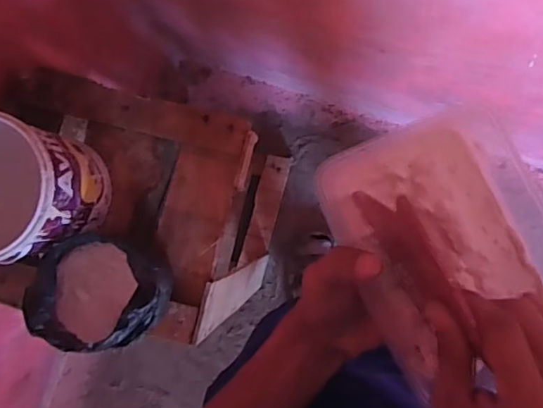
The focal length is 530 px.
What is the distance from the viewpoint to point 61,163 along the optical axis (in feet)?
2.270

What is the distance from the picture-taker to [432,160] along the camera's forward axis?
35.9 cm

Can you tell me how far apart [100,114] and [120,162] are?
81mm

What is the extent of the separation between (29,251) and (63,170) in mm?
107

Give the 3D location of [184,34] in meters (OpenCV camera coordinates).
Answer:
(-0.210, -0.414, 1.290)

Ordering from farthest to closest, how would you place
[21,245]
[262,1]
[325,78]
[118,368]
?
1. [118,368]
2. [325,78]
3. [262,1]
4. [21,245]

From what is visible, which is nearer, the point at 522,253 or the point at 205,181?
the point at 522,253

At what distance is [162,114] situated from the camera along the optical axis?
81.0 cm

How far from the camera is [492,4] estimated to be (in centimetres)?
60.7

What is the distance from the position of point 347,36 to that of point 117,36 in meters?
0.531

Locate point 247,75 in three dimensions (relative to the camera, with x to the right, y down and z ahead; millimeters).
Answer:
(-61, -346, 1409)

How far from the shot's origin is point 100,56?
3.700ft

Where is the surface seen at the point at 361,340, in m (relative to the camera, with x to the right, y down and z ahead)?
(0.064, 0.094, 0.374)

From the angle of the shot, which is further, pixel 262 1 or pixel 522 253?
pixel 262 1

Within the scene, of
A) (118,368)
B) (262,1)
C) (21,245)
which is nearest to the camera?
(21,245)

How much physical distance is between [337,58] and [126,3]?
0.458 meters

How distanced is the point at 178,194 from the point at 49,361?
0.804 metres

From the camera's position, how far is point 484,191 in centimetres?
36.1

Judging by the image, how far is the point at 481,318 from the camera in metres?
0.268

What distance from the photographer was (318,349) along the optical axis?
37.9 centimetres

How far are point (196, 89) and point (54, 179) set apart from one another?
0.848 metres

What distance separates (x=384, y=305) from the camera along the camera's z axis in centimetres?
36.2
